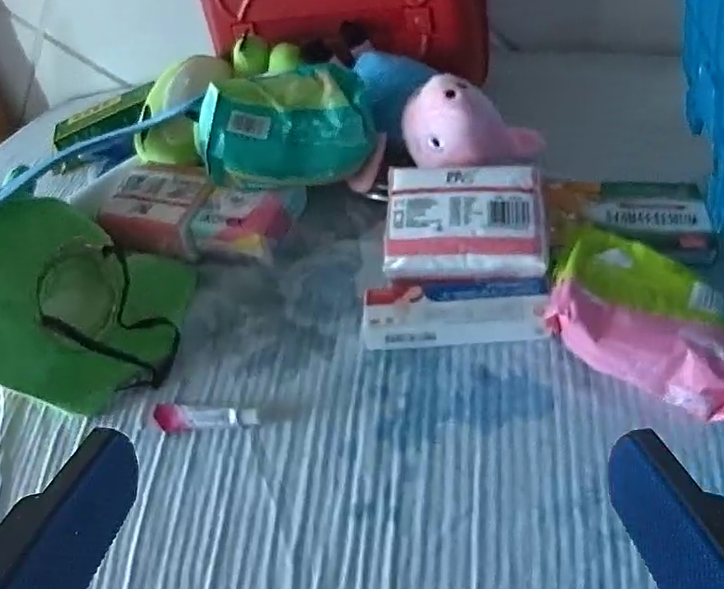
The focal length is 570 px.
How distant is the spot at pixel x=75, y=55 from the spot at pixel x=138, y=338 in inches? A rough figure will do.
25
Estimate the camera's range to the spot at pixel x=502, y=169. In inches, please. A rough figure will do.
16
Quick one: depth of the spot at pixel x=75, y=55 in inches? A rough figure will do.
31
If I drew a straight line from the spot at pixel x=75, y=247 to the spot at pixel x=301, y=532, how long would it be in inches? A rough figure will do.
12
Quick one: the spot at pixel x=301, y=532 or the spot at pixel x=240, y=6, which is farther out from the camera?
spot at pixel x=240, y=6
What distance is the spot at pixel x=688, y=298 from the camera at in inches? A rough figure will do.
13
Given 8.5 inches, is the spot at pixel x=75, y=247 nearer the camera than that? Return a boolean.
false
